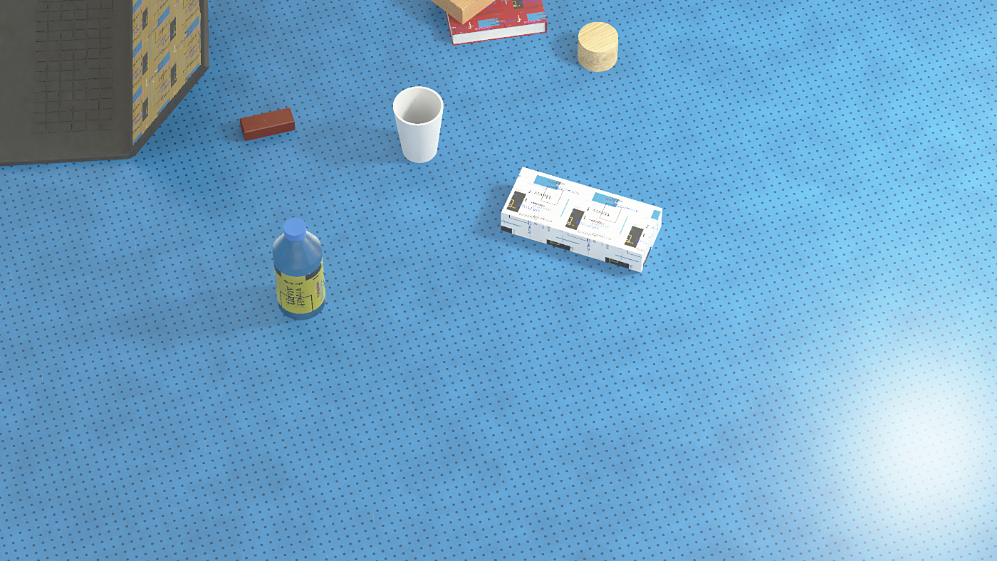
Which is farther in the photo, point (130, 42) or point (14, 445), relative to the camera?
point (130, 42)

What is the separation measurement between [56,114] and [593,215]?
2.579ft

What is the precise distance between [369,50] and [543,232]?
429 millimetres

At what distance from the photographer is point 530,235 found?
4.073m

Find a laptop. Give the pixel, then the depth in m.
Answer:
[94,75], 4.237 m

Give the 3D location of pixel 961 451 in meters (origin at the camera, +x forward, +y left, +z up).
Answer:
(3.878, -0.608, -0.224)

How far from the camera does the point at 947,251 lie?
4.069 meters

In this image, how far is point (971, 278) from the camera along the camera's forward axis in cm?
404.2

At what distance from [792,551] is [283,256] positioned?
2.533 ft

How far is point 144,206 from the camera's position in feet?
13.499

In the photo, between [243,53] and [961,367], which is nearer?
[961,367]

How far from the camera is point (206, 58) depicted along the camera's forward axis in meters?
4.019

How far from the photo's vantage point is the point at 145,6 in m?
4.259

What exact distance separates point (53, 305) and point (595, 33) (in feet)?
2.857

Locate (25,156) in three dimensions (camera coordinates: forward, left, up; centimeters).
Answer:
(415.1, 66.6, 17.4)

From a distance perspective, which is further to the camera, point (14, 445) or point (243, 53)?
point (243, 53)

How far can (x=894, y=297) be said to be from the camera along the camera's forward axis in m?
4.023

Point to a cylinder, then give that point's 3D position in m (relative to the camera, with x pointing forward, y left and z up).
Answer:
(597, 46), at (4.229, -0.142, 0.335)

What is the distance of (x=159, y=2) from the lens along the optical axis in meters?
4.216
